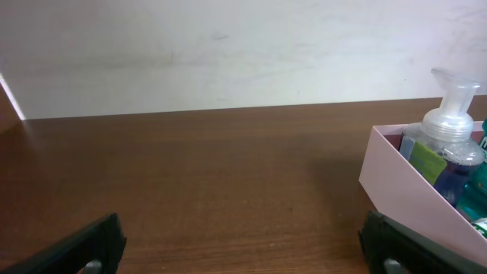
Question: Does the teal bottle at (472, 204) lie left or right of the jaws?
Answer: right

Question: What's the forward offset of the teal bottle at (472, 204) from the fingertips along the tool axis?
Answer: 6.2 inches

